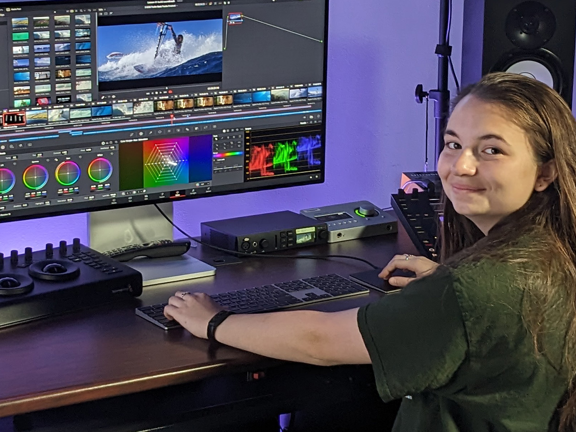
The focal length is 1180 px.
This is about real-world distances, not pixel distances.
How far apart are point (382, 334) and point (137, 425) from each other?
16.6 inches

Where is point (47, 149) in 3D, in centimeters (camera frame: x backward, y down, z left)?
(-206, -12, 42)

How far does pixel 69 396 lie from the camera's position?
1.59 meters

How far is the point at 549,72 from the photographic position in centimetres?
277

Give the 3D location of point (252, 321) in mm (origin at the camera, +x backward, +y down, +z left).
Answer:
(-1779, 159, 54)

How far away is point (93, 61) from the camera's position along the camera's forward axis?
2063 millimetres

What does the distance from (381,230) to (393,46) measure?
783 mm

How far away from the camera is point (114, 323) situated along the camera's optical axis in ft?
6.19

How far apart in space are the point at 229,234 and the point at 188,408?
1.90 ft

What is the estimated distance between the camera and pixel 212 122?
223 centimetres

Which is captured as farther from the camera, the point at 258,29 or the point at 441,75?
the point at 441,75

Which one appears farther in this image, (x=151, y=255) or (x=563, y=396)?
(x=151, y=255)

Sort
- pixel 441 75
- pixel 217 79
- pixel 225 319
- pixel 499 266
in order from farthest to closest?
pixel 441 75
pixel 217 79
pixel 225 319
pixel 499 266

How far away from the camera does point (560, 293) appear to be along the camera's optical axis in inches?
61.5

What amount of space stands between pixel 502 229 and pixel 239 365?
430 millimetres

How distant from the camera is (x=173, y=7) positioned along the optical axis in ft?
6.96

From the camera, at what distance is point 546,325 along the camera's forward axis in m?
1.54

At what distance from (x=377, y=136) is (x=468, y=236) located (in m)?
1.33

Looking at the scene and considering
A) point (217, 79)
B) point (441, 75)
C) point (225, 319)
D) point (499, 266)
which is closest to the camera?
point (499, 266)

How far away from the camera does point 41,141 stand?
205 centimetres

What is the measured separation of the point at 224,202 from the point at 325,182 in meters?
0.30

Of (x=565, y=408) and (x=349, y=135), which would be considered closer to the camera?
(x=565, y=408)

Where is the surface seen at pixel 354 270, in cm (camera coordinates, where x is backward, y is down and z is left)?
(-225, 10, -13)
